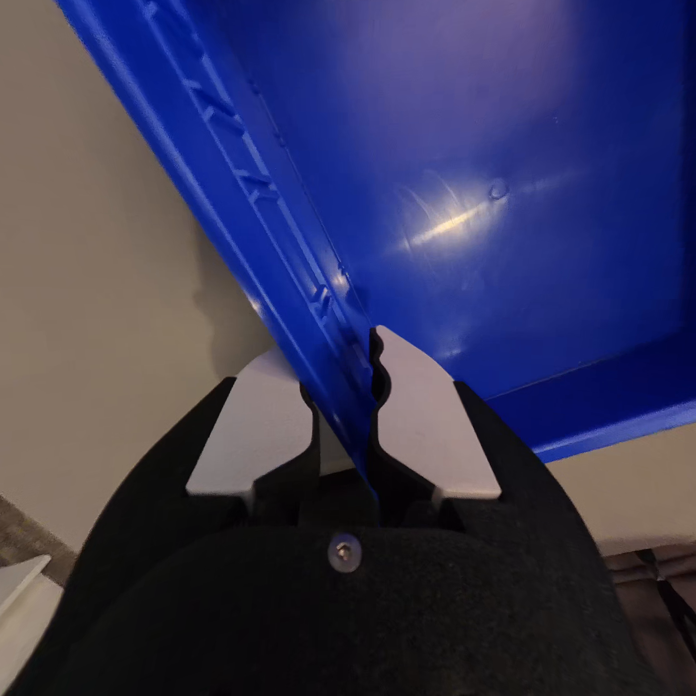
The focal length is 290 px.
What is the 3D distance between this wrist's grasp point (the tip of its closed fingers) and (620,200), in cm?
16.1

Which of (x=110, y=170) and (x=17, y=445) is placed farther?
(x=17, y=445)

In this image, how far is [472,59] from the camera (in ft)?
0.432

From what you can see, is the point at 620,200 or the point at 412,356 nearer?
the point at 412,356

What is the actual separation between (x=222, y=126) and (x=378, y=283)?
0.107 meters

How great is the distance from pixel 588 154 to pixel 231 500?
0.694 feet

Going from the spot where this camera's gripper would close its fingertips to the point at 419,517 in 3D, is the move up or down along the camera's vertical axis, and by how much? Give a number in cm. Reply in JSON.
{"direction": "down", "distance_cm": 4.1}

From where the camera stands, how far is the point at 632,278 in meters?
0.172

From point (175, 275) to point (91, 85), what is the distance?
0.303ft

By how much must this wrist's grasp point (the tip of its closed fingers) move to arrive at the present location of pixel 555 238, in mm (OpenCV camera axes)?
(117, -53, 19)

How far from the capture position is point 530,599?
4.5cm

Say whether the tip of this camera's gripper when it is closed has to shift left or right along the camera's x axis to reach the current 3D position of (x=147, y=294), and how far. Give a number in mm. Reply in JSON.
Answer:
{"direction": "left", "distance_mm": 127}

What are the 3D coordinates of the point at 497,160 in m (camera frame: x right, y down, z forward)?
(0.076, -0.095, 0.148)

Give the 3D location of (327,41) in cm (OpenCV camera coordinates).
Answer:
(-0.9, -13.6, 12.9)

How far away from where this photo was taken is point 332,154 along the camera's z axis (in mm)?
147

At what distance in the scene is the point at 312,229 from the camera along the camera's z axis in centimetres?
14.4

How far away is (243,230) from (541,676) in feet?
0.343

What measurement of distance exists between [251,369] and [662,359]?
240 millimetres

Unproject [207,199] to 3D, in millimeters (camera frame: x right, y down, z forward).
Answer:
(-35, -37, 73)

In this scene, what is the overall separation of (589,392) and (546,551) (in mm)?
172

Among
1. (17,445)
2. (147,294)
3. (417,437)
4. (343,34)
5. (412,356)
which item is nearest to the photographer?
(417,437)

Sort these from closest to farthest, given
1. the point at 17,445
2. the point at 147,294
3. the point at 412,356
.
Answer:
the point at 412,356 → the point at 147,294 → the point at 17,445

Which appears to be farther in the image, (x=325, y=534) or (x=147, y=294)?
(x=147, y=294)

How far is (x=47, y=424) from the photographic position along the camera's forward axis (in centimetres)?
23.5

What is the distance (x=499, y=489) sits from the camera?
6.4 cm

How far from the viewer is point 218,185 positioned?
0.260ft

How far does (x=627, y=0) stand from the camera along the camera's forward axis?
12.3 centimetres
